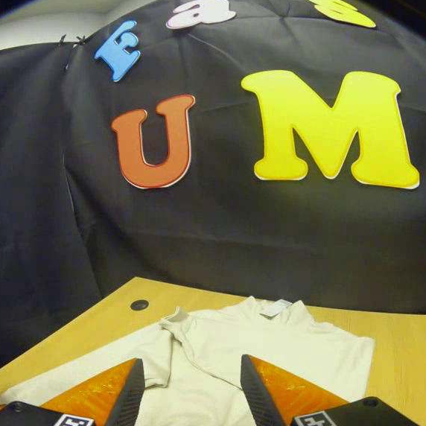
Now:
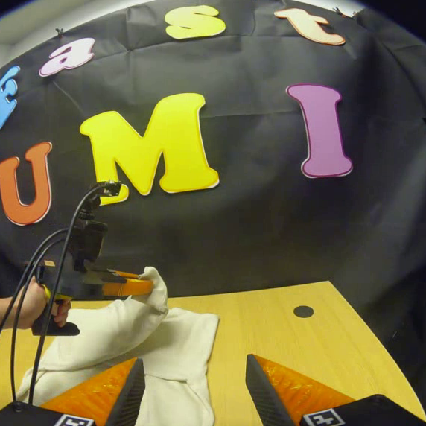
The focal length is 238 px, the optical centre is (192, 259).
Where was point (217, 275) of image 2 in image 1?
[379, 292]
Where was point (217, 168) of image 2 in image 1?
[418, 168]
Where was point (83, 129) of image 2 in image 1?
[245, 85]
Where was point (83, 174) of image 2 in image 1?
[245, 137]
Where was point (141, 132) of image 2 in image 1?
[328, 102]
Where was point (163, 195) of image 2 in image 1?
[351, 184]
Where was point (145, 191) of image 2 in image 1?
[331, 173]
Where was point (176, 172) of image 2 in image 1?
[373, 160]
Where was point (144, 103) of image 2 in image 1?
[326, 71]
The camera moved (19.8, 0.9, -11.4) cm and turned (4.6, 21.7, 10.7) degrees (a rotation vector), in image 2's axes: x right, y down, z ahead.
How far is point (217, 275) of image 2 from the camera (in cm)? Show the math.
In image 1: (379, 292)
Lens distortion: too large to triangulate
Depth ~ 69.0 cm
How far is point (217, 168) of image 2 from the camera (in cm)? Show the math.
In image 1: (418, 168)
Lens distortion: too large to triangulate
Depth ~ 54.4 cm
